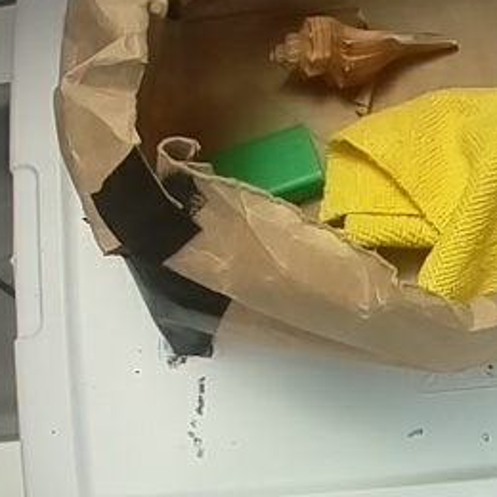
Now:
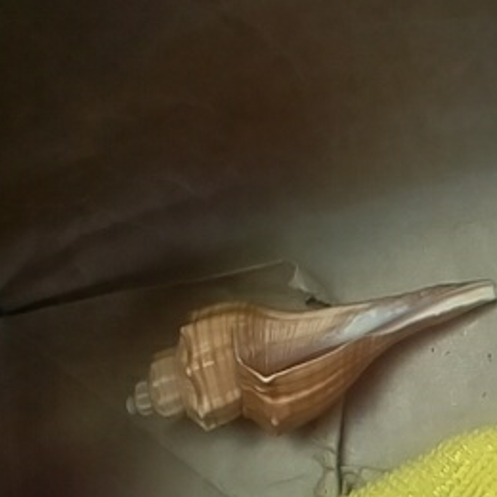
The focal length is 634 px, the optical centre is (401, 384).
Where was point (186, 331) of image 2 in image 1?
[308, 19]
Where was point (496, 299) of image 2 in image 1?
[457, 46]
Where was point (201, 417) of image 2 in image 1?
[309, 63]
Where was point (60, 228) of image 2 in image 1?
out of view
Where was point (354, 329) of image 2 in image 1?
[387, 39]
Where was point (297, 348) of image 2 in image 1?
[360, 39]
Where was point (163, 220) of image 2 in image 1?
out of view
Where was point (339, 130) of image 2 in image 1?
out of view
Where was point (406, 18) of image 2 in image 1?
out of view
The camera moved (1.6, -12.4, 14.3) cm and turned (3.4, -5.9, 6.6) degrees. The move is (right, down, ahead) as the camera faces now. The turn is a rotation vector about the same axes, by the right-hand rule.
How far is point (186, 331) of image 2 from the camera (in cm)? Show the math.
Same point in image 1: (308, 19)
Lens distortion: too large to triangulate
Estimated depth ≈ 13.1 cm
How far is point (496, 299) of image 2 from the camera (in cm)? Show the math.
Same point in image 1: (457, 46)
Lens distortion: too large to triangulate
Estimated depth ≈ 15.3 cm
